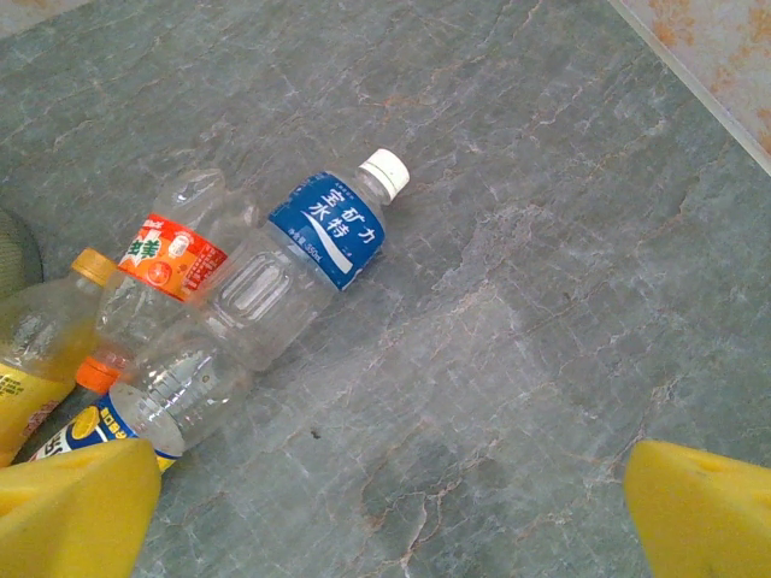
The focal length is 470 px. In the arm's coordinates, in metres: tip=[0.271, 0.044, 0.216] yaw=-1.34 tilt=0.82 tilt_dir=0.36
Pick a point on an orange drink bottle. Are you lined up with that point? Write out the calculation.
Orange drink bottle: at (30, 343)
Spot straight below the gripper: (437, 459)
Gap right in the image ≈ -0.239 m
Gap up in the image ≈ 0.065 m
Image right, in the arm's axes = (cos(yaw), sin(yaw)) = (cos(-1.34), sin(-1.34)) = (0.229, -0.973)
Image up, in the arm's axes = (-sin(yaw), cos(yaw)) = (0.973, 0.229)
Move = gap right * image right + gap up * image up = -0.239 * (0.229, -0.973) + 0.065 * (0.973, 0.229) = (0.009, 0.247) m
New position = tip + move = (0.271, 0.044) + (0.009, 0.247) = (0.280, 0.291) m
Distance to move = sqrt(0.009^2 + 0.247^2) = 0.247 m
Lined up (within 0.02 m)? 0.247 >= 0.02, so no
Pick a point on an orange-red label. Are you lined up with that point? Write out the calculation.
Orange-red label: at (163, 259)
Spot straight below the gripper: (437, 459)
Gap right in the image ≈ -0.158 m
Gap up in the image ≈ 0.114 m
Image right, in the arm's axes = (cos(yaw), sin(yaw)) = (cos(-1.34), sin(-1.34)) = (0.229, -0.973)
Image up, in the arm's axes = (-sin(yaw), cos(yaw)) = (0.973, 0.229)
Move = gap right * image right + gap up * image up = -0.158 * (0.229, -0.973) + 0.114 * (0.973, 0.229) = (0.075, 0.180) m
New position = tip + move = (0.271, 0.044) + (0.075, 0.180) = (0.346, 0.224) m
Distance to move = sqrt(0.075^2 + 0.180^2) = 0.195 m
Lined up (within 0.02 m)? 0.195 >= 0.02, so no
